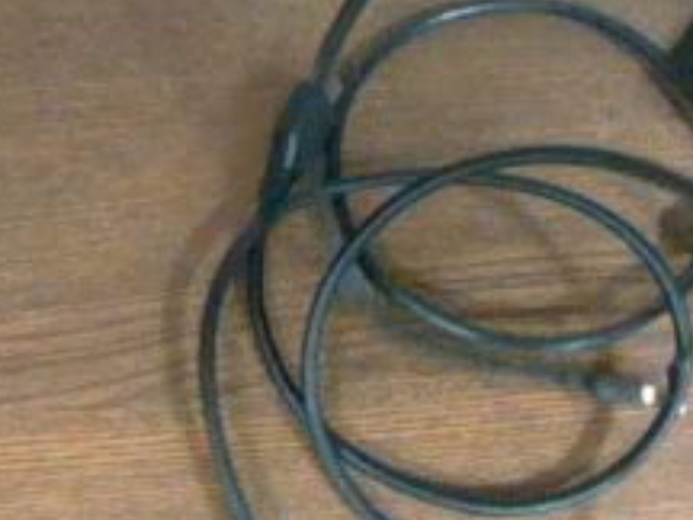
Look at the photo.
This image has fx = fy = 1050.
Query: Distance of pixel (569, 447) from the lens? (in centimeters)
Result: 37.5 centimeters or so.
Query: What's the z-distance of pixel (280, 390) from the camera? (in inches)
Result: Depth: 14.0 inches.
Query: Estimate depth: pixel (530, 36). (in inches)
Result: 16.4 inches.
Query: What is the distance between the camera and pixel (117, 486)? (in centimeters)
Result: I'd estimate 33.5 centimeters.
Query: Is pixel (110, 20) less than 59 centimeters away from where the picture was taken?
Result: yes
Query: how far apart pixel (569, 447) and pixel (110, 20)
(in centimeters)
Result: Around 22.4 centimeters.
